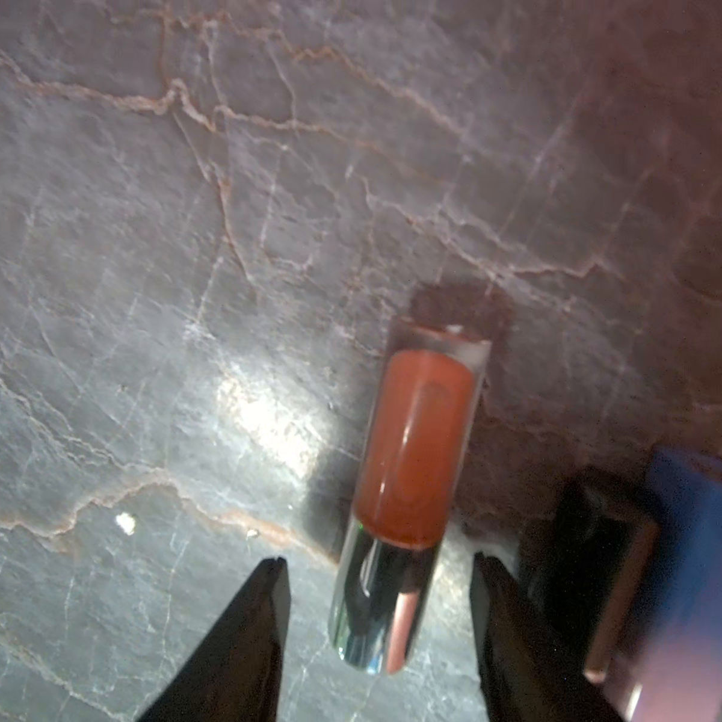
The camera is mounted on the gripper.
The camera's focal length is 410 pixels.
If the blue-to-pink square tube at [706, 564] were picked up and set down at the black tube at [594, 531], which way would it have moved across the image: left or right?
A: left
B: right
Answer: A
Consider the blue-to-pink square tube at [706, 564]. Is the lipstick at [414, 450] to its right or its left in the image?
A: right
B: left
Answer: B
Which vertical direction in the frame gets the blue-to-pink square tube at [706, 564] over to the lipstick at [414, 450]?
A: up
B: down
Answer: A
